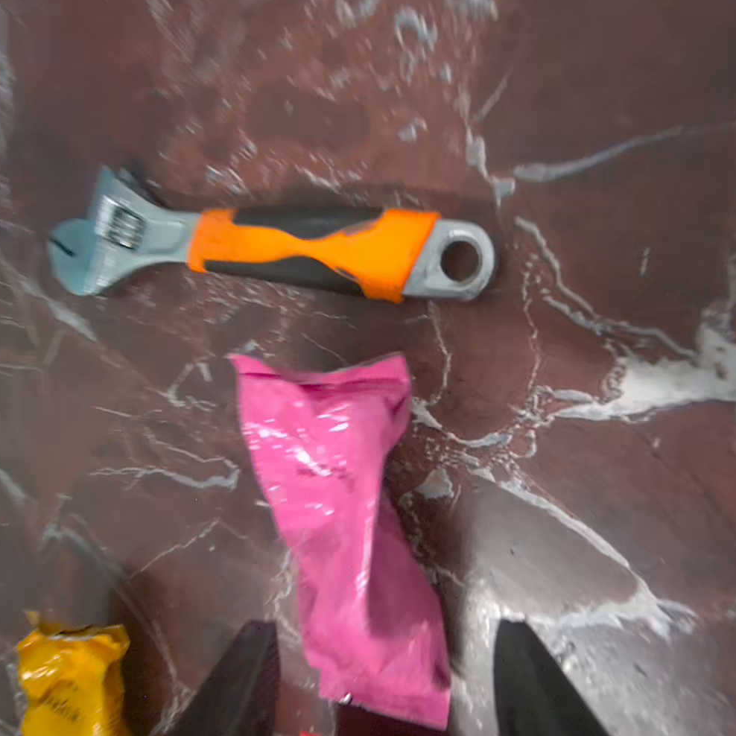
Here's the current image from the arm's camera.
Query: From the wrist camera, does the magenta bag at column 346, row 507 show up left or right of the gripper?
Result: I'd say left.
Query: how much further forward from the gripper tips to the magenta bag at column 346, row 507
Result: The magenta bag at column 346, row 507: 48mm.
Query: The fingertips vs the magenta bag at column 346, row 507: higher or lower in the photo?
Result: In the photo, the fingertips appear lower than the magenta bag at column 346, row 507.
